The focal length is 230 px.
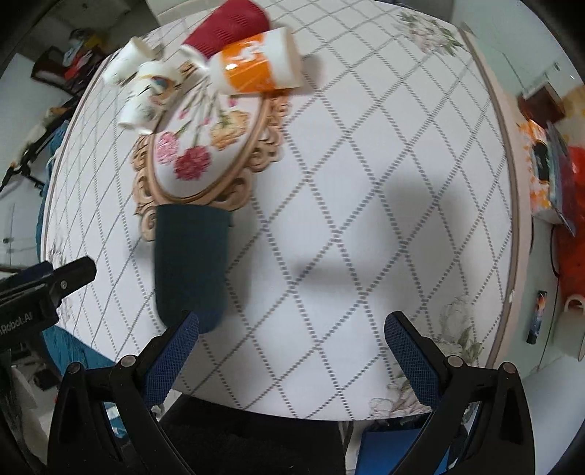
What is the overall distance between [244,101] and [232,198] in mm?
121

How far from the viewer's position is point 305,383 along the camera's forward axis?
0.668 feet

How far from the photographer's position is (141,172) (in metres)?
0.232

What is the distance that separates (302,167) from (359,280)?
12.1 cm

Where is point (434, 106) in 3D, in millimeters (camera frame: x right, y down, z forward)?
(179, -175, 194)

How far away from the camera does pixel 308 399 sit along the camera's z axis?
0.202 meters

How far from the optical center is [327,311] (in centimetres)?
20.4

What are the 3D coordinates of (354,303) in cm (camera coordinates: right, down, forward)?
(6.0, 5.2, 20.2)

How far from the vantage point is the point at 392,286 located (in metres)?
0.198

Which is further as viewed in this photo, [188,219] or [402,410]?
[402,410]

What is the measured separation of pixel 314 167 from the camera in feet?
0.684

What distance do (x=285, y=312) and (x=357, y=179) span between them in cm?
14.5

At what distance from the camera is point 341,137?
0.206 metres

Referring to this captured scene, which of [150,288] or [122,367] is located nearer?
[122,367]

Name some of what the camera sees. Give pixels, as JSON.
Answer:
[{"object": "tissue box", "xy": [541, 175]}]

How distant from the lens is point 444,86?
0.191m

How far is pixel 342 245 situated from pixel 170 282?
154 mm

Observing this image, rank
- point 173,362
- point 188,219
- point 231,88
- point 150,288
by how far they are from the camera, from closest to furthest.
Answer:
point 173,362, point 188,219, point 231,88, point 150,288
